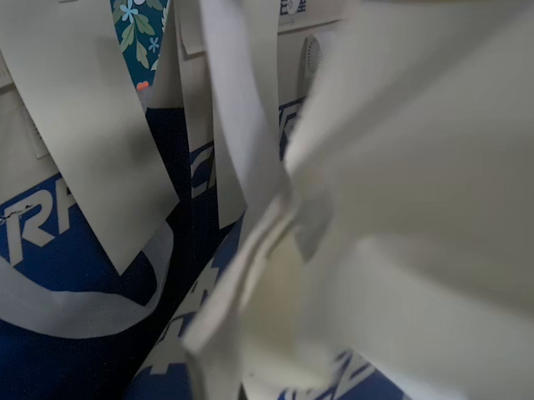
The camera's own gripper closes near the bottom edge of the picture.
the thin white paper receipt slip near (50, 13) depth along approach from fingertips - 116 millimeters
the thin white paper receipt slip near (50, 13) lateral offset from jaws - 80 millimeters to the left
